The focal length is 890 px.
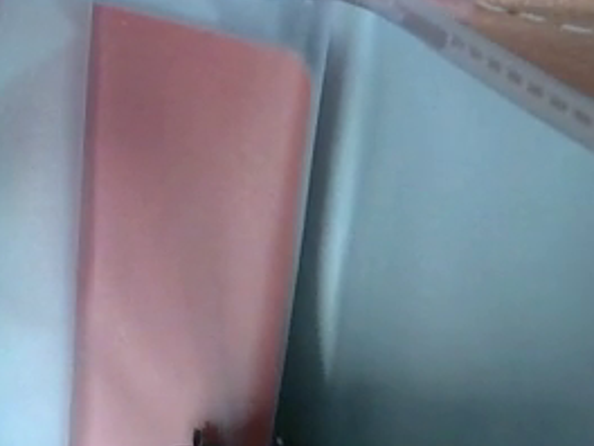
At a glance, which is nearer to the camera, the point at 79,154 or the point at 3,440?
the point at 79,154

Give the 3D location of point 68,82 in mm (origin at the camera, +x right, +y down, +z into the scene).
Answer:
(-26, -16, 98)

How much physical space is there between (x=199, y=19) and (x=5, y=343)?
64mm

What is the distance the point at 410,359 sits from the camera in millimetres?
82

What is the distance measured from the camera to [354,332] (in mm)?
85

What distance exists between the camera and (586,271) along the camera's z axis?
6.9cm

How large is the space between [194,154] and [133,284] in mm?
20

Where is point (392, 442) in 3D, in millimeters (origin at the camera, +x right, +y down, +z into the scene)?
(9, 21, 87)

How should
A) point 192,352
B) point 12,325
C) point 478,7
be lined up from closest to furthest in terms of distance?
point 478,7 → point 192,352 → point 12,325

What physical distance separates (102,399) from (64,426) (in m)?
0.01

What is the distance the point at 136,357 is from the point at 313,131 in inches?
1.54

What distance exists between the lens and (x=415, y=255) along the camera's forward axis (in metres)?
0.08

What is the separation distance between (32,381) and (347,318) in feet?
0.19

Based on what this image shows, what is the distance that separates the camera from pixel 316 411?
9.2cm

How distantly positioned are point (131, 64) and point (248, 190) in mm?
19

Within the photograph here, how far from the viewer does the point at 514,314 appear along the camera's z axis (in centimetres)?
7.4

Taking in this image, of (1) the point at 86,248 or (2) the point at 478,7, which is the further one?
(1) the point at 86,248

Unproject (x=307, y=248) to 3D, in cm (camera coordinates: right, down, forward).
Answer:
(0.1, 0.2, 8.6)

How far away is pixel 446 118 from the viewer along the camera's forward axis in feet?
0.24

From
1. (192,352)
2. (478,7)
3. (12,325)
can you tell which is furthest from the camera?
(12,325)

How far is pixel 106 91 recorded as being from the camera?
0.10m

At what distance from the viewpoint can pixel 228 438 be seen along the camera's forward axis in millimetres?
98
